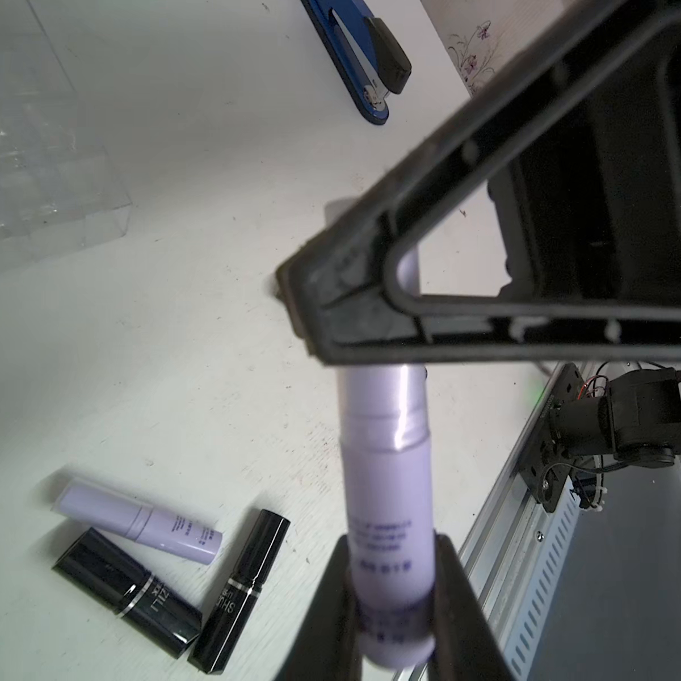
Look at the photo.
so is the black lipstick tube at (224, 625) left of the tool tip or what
yes
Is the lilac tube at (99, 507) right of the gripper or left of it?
left
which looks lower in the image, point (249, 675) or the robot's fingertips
point (249, 675)
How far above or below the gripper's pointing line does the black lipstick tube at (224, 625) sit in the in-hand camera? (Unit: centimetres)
down 13.6 cm
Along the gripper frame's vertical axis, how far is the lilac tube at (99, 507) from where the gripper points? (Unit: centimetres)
down 7.0 cm
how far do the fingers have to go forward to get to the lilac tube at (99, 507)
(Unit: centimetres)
about 7.2 cm
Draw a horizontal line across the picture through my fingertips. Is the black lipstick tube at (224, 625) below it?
yes
